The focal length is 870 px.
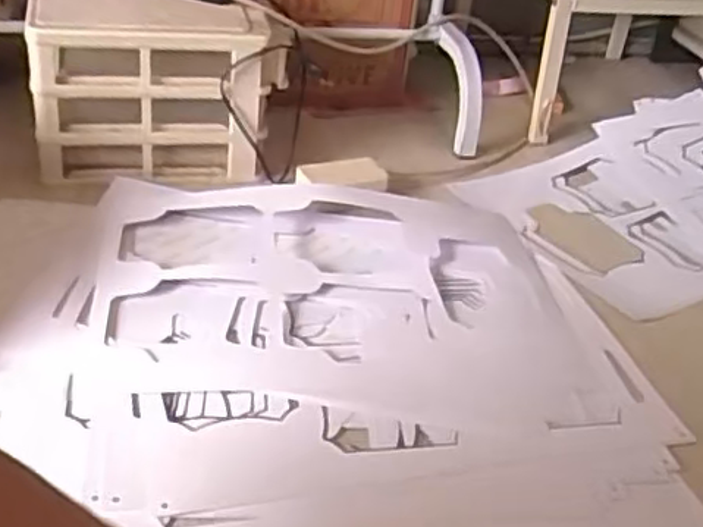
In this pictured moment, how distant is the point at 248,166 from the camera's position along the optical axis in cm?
105.5

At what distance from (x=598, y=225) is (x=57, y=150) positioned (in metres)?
0.65

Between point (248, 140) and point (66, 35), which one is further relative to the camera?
point (248, 140)

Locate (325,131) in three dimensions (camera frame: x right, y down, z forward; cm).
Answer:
(-3.7, -18.7, 122.9)

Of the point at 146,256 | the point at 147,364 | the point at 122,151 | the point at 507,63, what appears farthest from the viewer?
the point at 507,63

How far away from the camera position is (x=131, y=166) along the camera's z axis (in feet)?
3.40

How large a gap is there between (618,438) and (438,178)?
1.522 feet

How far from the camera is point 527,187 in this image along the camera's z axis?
1133mm

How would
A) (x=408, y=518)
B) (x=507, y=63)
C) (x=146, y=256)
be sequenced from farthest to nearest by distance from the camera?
1. (x=507, y=63)
2. (x=146, y=256)
3. (x=408, y=518)

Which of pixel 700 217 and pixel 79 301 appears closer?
pixel 79 301

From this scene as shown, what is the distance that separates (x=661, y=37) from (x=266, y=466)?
3.814 ft

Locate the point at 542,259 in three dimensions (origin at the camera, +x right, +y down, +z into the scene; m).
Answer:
(0.221, -0.005, 1.002)

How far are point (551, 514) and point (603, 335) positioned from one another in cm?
25.1

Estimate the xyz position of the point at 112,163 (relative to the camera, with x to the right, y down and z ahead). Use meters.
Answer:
(-0.281, -0.117, 1.025)

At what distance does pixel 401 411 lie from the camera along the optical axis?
2.466ft

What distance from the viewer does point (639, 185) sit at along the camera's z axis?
115.0cm

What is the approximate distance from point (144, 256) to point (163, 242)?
31 millimetres

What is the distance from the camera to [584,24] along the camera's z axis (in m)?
1.49

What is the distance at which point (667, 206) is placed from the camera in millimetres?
1109

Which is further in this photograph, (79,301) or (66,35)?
(66,35)

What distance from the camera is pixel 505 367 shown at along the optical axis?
0.82 meters

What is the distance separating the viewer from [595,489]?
706 millimetres

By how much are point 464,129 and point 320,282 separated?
392mm
